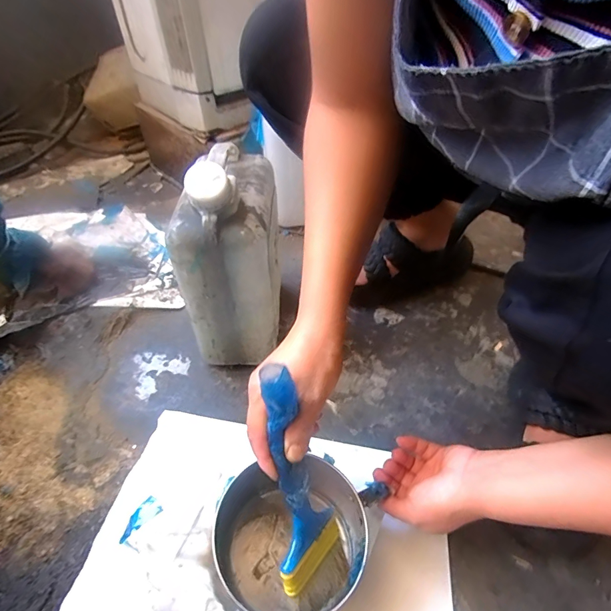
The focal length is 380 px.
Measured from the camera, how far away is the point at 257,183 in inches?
18.27

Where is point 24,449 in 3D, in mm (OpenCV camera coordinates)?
(-343, 177, 450)

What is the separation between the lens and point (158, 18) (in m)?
0.690

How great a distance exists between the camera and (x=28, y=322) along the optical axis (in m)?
0.552

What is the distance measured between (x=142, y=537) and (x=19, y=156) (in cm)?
91.7

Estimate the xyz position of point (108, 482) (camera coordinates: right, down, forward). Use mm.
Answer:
(-232, 209, 434)

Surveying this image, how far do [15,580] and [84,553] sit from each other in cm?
6.0

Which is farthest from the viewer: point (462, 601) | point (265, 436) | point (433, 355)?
point (433, 355)

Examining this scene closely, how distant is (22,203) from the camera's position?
785 mm

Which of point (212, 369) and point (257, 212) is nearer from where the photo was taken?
point (257, 212)

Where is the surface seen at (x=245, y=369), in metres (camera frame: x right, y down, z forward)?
(-0.090, 0.096, 0.559)

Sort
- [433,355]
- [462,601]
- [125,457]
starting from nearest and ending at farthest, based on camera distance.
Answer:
[462,601]
[125,457]
[433,355]

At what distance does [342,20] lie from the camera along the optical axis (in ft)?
0.900

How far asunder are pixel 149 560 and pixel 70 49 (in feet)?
4.700

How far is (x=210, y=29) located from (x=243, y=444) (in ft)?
2.231

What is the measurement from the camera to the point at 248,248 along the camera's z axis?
406 millimetres

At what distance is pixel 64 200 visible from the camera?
31.75 inches

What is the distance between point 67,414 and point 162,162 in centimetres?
66.3

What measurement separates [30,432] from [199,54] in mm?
650

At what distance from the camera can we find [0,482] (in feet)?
1.385

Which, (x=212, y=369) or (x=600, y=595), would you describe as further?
(x=212, y=369)

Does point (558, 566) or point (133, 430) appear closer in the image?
point (558, 566)

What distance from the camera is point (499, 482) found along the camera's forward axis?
0.303 meters
